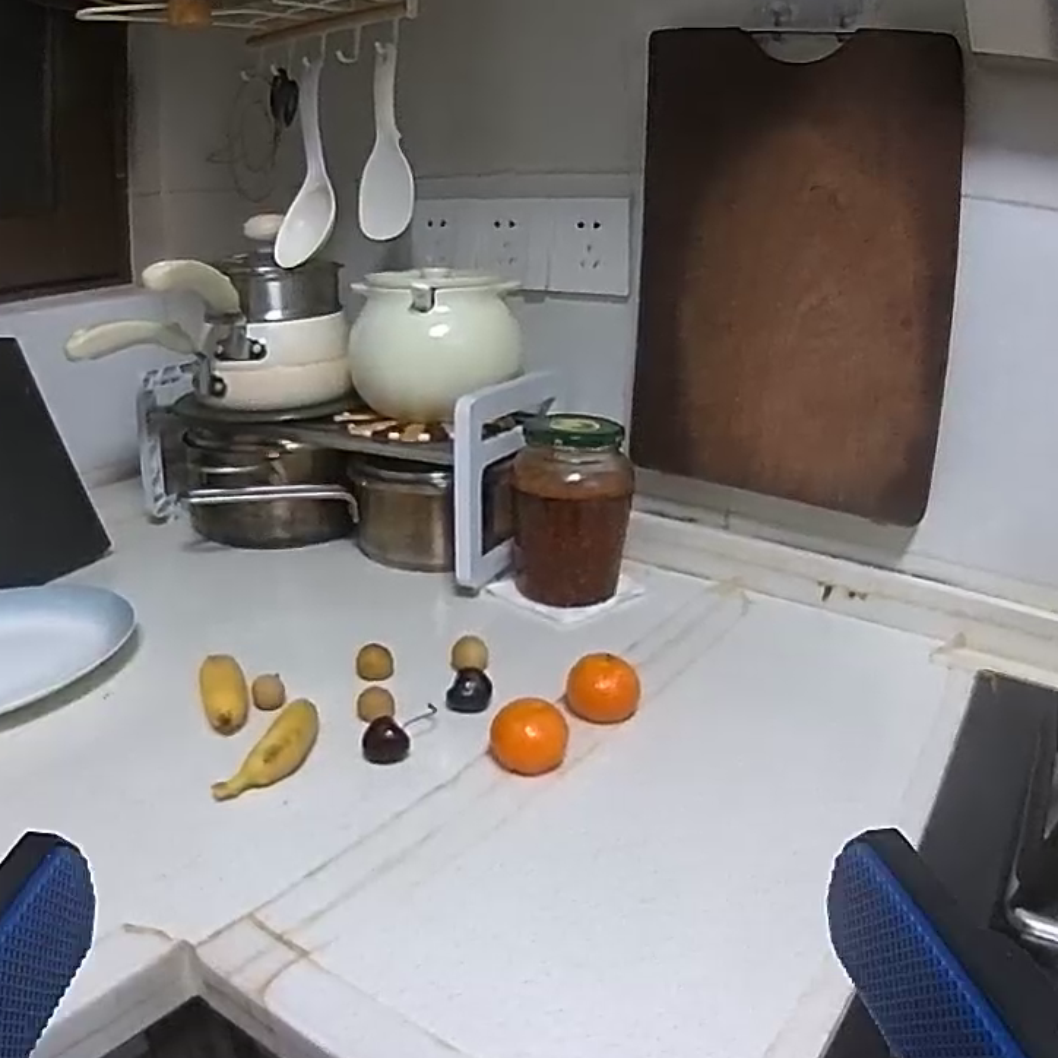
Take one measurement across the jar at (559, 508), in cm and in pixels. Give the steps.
True span: about 9.7 cm
Endpoints: (512, 508), (632, 508)
Span in the image = 632 - 512 = 120 px
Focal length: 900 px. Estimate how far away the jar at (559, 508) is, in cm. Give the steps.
Distance from the camera = focal length * true span / span in the image = 900 * 9.7 / 120 = 72.8 cm
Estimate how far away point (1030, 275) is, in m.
0.558
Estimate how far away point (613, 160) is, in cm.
74.7
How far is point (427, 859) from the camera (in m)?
0.451
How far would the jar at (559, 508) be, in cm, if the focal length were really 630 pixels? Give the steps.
Distance from the camera = focal length * true span / span in the image = 630 * 9.7 / 120 = 50.9 cm
